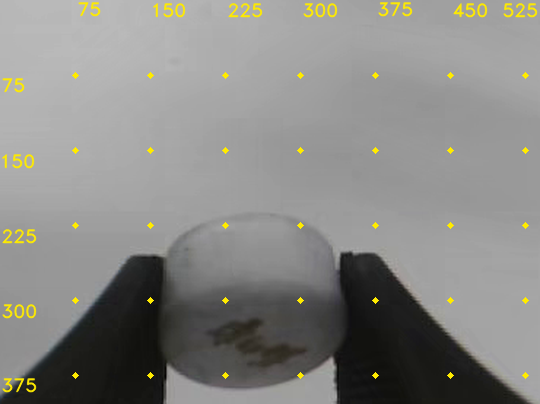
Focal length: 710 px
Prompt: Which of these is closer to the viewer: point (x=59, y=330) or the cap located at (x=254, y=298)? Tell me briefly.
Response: Looks like the cap located at (x=254, y=298).

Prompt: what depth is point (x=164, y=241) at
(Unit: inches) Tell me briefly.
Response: The camera is 12.3 inches from point (x=164, y=241).

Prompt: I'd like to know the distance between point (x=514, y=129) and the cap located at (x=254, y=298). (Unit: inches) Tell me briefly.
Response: approx 9.8 inches

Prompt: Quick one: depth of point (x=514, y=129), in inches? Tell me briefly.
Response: Approximately 12.5 inches.

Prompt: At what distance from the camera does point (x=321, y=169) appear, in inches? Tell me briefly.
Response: Its depth is about 12.3 inches.

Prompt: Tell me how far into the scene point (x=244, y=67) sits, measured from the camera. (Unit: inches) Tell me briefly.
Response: 11.4 inches or so.

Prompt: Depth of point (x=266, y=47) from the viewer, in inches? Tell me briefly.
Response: Point (x=266, y=47) sits about 11.3 inches away.

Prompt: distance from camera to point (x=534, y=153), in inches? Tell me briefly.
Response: Close to 12.8 inches.

